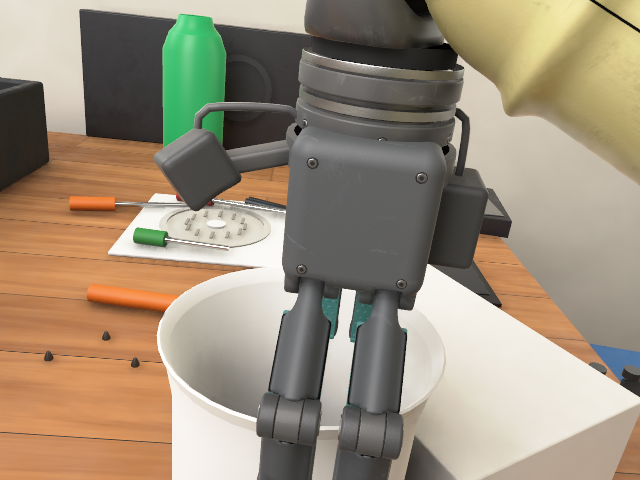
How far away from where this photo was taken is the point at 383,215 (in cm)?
19.8

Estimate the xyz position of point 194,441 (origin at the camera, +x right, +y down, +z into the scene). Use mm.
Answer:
(-73, 117, 321)

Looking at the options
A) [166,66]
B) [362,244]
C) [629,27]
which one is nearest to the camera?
[629,27]

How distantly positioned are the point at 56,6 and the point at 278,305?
4.858ft

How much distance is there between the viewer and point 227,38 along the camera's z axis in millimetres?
1492

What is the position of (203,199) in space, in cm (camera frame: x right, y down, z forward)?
(-4.5, -1.6, 21.3)

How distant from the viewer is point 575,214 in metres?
1.824

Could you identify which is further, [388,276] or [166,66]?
[166,66]

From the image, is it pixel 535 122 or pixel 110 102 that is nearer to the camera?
pixel 110 102

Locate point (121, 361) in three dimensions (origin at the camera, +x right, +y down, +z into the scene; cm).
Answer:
(-23.7, 14.5, 66.2)

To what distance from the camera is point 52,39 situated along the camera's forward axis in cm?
157.6

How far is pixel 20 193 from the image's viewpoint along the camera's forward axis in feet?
3.696

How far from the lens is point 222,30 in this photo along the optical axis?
58.43 inches

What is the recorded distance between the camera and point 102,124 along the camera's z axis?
5.164 feet

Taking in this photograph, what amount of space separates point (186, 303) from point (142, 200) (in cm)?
83.9

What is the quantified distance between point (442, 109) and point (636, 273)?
2016 millimetres

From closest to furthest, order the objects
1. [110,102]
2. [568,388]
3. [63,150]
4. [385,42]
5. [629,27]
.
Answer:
[629,27], [385,42], [568,388], [63,150], [110,102]

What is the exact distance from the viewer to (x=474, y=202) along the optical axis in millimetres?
217

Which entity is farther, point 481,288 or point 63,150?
point 63,150

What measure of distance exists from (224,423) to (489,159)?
1.604m

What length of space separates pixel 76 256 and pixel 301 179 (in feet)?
2.638

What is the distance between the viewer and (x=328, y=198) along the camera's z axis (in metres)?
0.198

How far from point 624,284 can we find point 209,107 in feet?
6.744
